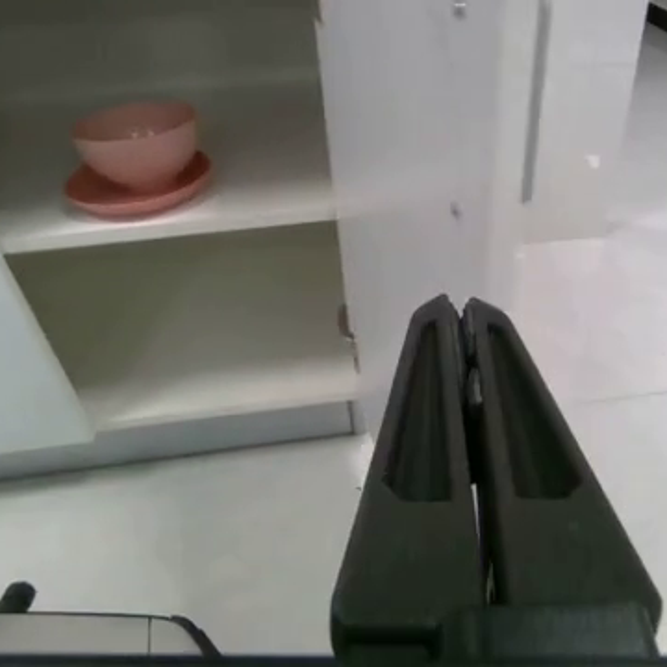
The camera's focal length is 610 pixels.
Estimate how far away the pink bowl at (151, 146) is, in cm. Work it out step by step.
Real size ≈ 12.4 cm
Edges: (75, 146), (195, 146)
Size in the image = 195 - 75 = 120 px
Depth = focal length * real size / size in the image = 610 * 12.4 / 120 = 63.0 cm
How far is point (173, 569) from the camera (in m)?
0.788
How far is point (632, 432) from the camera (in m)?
0.940
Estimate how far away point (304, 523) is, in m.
0.830
